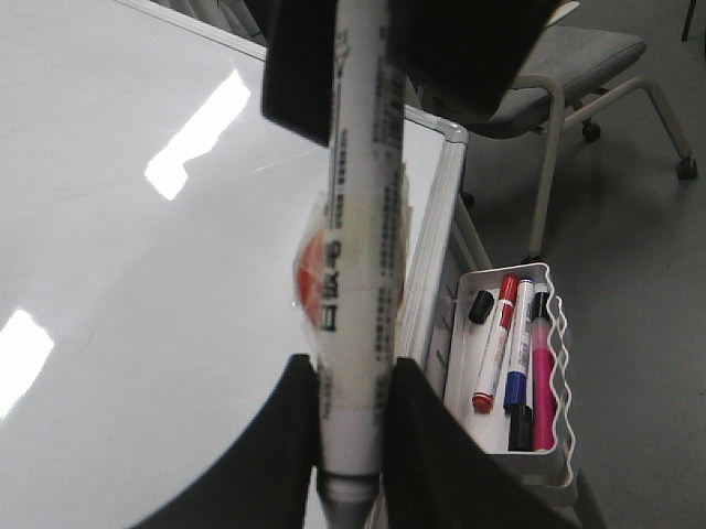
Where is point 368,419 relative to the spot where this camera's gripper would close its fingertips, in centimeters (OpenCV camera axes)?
(0.3, 0.1, -1.2)

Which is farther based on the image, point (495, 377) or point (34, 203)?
point (495, 377)

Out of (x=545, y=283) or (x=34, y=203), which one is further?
(x=545, y=283)

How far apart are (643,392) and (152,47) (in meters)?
1.297

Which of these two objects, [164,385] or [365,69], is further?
[164,385]

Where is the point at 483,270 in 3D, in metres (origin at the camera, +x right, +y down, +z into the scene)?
(0.137, 0.030, 0.574)

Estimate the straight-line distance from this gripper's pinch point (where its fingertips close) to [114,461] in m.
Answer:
0.143

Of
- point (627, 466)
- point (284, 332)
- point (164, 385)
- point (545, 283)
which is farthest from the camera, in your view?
point (627, 466)

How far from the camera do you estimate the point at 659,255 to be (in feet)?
5.201

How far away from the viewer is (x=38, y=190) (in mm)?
298

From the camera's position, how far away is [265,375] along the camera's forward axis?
257mm

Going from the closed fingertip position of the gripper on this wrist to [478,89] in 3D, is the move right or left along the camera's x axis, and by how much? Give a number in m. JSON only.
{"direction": "right", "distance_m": 0.024}

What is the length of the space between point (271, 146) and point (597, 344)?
130.5 cm

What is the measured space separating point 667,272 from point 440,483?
1.689 meters

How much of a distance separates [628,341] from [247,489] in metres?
1.537

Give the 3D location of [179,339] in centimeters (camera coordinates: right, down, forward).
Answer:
(-8.2, 4.6, 25.8)

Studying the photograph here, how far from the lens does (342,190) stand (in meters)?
0.106

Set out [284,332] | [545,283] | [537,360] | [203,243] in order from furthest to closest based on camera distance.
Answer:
[545,283]
[537,360]
[203,243]
[284,332]

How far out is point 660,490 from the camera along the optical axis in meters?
1.110

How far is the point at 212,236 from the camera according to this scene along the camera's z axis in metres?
0.312

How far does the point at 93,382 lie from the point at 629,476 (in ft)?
4.047

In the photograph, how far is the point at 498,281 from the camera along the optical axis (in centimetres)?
56.3

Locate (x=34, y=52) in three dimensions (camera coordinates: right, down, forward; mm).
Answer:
(-222, -133, 382)

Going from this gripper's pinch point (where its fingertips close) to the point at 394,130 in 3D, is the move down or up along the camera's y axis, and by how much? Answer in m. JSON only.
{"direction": "up", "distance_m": 0.055}

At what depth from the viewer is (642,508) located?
109.7 cm

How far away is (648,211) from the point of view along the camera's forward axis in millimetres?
1747

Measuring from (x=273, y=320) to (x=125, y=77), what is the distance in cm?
23.1
